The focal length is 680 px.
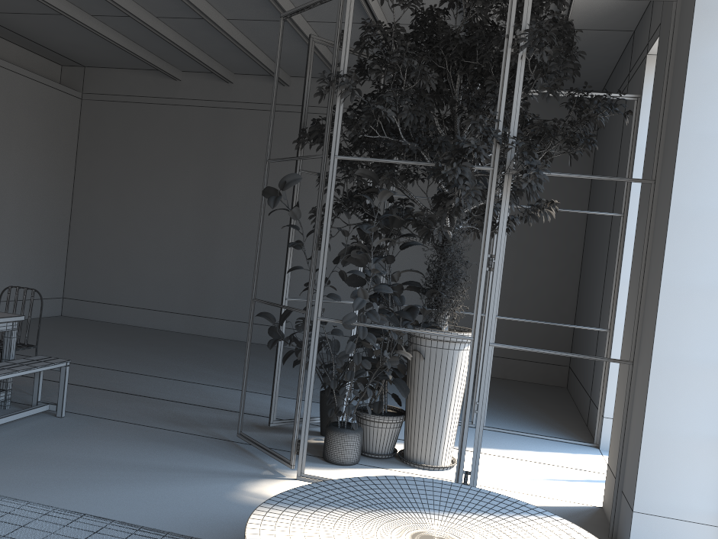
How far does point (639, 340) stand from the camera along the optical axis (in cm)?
423

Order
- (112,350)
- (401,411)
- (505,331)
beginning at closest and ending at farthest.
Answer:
(401,411) → (112,350) → (505,331)

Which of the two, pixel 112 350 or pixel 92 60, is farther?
pixel 92 60

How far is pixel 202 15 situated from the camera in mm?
7901

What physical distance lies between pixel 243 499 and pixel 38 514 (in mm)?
1177

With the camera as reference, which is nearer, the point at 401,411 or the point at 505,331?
the point at 401,411

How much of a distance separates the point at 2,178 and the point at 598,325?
8.58m

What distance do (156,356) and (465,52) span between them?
5840 mm

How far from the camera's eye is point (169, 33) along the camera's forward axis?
8.91 m

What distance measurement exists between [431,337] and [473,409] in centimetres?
198

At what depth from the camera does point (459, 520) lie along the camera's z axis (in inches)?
130

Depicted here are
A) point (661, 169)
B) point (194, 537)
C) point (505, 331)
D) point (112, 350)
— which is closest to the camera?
point (194, 537)

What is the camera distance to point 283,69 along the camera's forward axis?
1044 cm

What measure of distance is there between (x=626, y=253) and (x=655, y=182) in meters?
2.38

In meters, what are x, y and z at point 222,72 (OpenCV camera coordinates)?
(-2.14, -3.09, 10.61)

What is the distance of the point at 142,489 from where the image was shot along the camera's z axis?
4.19m

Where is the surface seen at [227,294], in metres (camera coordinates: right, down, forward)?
(-2.15, 0.41, 11.07)

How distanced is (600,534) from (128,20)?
8.08 meters

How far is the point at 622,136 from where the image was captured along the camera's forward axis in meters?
7.39

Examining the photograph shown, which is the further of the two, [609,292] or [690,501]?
[609,292]

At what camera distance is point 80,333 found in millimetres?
10029

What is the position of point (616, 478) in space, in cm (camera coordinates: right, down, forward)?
(161, 131, 426)

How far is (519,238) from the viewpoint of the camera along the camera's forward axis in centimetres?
1009
